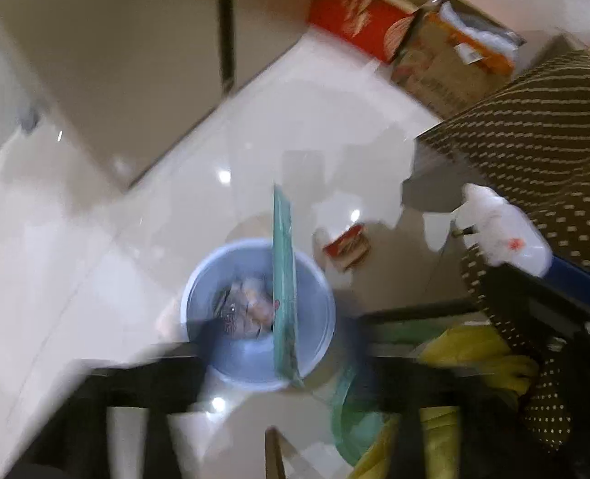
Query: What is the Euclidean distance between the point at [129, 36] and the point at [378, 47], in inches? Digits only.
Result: 37.5
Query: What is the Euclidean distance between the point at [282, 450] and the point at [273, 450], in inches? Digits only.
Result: 5.9
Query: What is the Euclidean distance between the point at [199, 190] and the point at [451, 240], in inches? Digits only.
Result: 29.6
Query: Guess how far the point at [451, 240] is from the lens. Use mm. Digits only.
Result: 777
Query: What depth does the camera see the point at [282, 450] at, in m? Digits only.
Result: 0.565
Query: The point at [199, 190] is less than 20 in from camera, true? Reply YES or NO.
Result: NO.
